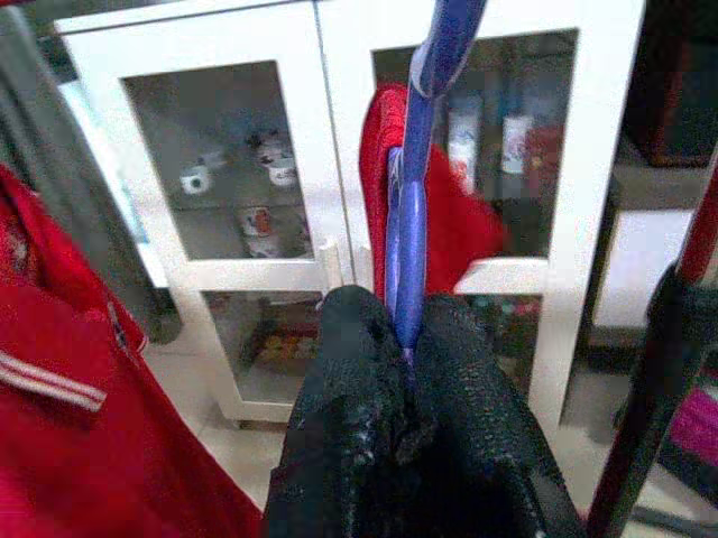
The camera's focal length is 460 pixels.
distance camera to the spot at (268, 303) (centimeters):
116.3
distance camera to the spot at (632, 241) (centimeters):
65.8
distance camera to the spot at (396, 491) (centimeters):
6.2
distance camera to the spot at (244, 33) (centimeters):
57.1
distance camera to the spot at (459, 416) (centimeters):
6.0
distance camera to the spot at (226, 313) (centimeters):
99.8
